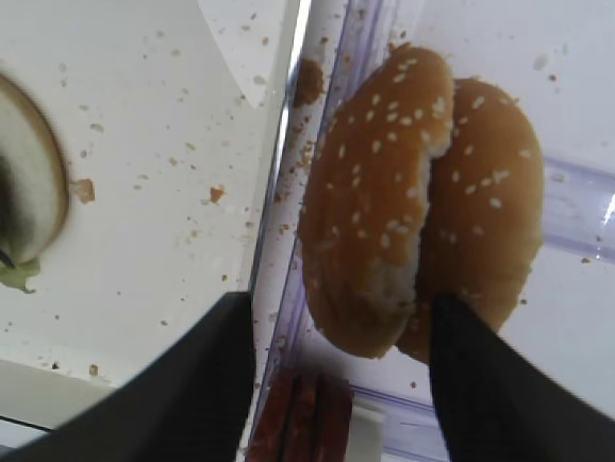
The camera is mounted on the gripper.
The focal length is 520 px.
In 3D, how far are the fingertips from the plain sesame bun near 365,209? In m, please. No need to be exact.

0.03 m.

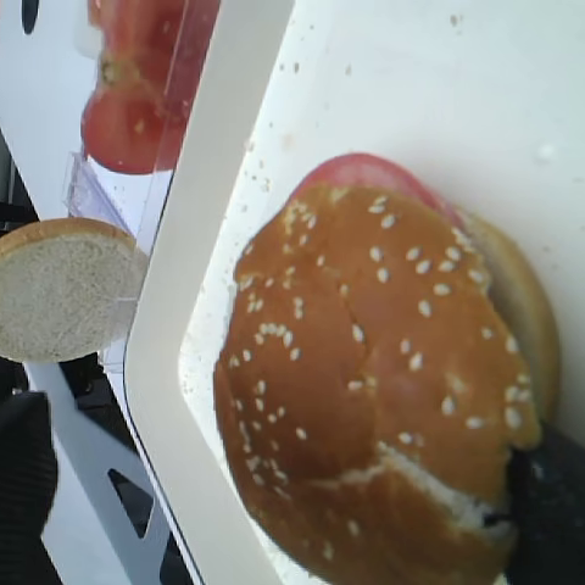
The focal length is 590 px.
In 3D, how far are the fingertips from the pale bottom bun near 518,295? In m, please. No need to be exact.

0.06 m.

